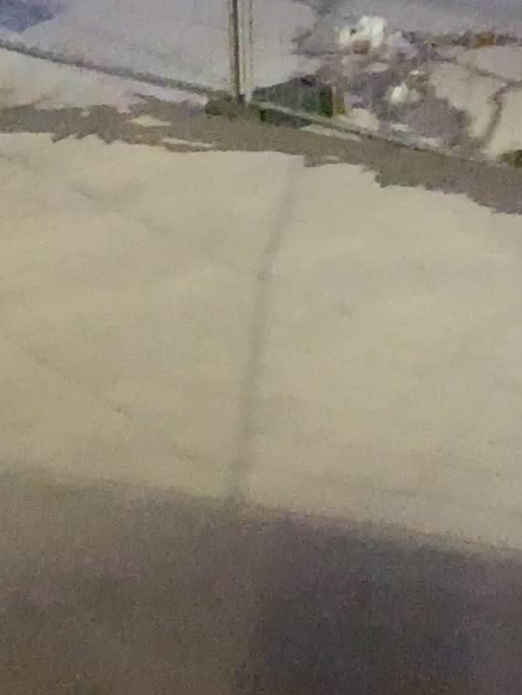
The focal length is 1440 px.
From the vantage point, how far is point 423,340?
12.8ft

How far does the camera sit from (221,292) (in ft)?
14.3

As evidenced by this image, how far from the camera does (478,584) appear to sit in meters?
2.69

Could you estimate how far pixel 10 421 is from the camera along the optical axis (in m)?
3.51

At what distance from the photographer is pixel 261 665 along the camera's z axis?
8.07 feet

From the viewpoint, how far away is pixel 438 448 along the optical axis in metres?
3.27

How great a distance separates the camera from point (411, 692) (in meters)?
2.36

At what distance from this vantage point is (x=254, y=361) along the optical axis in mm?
3835

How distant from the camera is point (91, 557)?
284 cm
